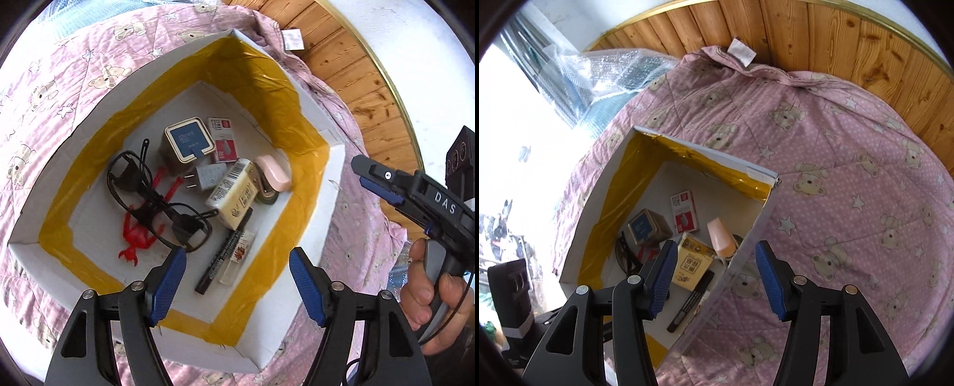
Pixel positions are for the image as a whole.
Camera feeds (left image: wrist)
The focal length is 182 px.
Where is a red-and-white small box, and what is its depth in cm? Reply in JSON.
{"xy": [223, 139], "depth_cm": 24.4}
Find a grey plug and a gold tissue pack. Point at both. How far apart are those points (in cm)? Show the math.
Grey plug: pixel (207, 176), depth ~ 22.1 cm
Gold tissue pack: pixel (234, 194), depth ~ 20.8 cm
Gap across the image ~ 4.0 cm
Depth gap = 22.1 - 20.8 = 1.3 cm
Distance = sqrt(gap across the image**2 + depth gap**2) = sqrt(4.0**2 + 1.3**2) = 4.2 cm
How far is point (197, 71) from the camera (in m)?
0.198
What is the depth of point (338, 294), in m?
0.065
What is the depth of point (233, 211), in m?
0.215
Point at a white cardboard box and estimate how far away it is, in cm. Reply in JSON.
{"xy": [330, 186], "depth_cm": 20.0}
